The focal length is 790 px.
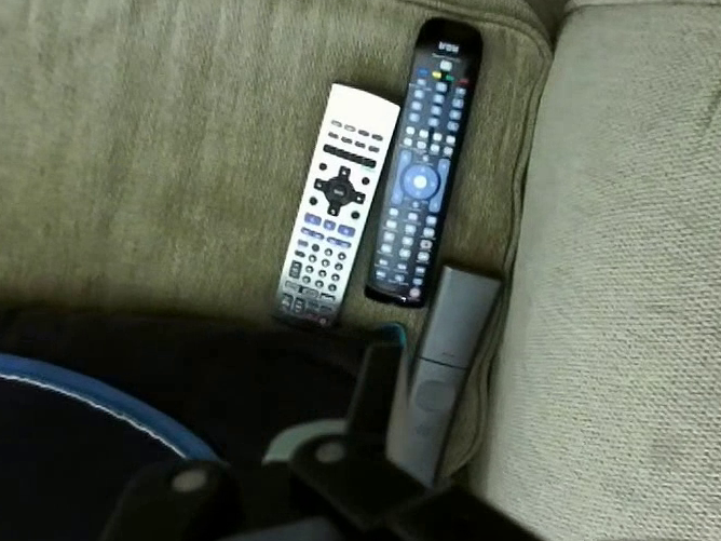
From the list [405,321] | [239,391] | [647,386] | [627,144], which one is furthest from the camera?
[405,321]

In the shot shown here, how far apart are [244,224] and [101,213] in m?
0.112

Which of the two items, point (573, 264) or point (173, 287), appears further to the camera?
point (173, 287)

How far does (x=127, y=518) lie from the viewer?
0.346ft

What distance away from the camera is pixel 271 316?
642 millimetres

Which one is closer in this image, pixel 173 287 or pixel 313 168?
pixel 313 168

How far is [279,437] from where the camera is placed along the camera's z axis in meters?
0.538

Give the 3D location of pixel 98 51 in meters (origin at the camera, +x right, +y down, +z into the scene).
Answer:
(-0.192, -0.164, 0.624)

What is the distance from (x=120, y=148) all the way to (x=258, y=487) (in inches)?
21.92

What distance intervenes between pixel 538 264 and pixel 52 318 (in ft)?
1.183

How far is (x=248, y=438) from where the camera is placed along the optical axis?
53.0 centimetres

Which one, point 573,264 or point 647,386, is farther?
point 573,264

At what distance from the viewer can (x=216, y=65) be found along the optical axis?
1.994 ft

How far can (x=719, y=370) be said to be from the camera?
0.333 meters

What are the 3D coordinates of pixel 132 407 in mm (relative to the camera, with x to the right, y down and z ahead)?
(-142, 87, 525)

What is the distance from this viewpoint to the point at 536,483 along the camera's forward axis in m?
0.430

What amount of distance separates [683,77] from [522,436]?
21.8cm

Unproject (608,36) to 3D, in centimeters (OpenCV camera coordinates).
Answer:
(15.0, -14.2, 46.4)

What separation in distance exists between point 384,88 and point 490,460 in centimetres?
27.8

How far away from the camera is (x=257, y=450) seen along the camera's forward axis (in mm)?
528

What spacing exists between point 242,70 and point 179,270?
163 mm

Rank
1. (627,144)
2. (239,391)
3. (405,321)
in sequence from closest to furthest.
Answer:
(627,144)
(239,391)
(405,321)

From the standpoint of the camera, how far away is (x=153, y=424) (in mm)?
519
